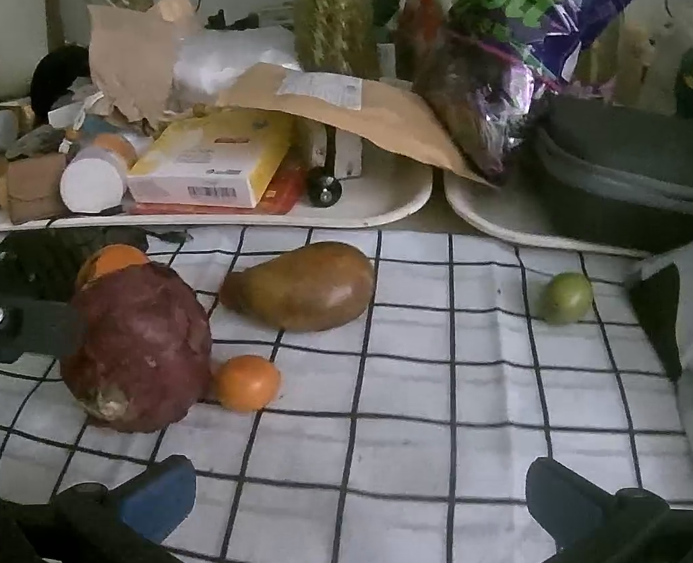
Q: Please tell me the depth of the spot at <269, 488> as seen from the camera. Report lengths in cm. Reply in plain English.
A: The distance between the lens and the spot at <269, 488> is 20.6 centimeters.
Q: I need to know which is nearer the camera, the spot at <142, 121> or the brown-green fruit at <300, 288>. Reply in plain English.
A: Between the spot at <142, 121> and the brown-green fruit at <300, 288>, the one closer to the camera is the brown-green fruit at <300, 288>.
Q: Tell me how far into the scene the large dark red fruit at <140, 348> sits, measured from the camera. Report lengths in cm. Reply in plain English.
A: From where the picture was taken, the large dark red fruit at <140, 348> is about 19.4 centimeters away.
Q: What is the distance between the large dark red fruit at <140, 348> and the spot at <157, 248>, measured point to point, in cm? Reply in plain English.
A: A straight line from the large dark red fruit at <140, 348> to the spot at <157, 248> would be 16.8 centimeters long.
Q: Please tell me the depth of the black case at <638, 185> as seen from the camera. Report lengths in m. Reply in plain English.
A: The camera is separated from the black case at <638, 185> by 0.266 meters.
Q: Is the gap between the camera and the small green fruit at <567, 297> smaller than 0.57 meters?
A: yes
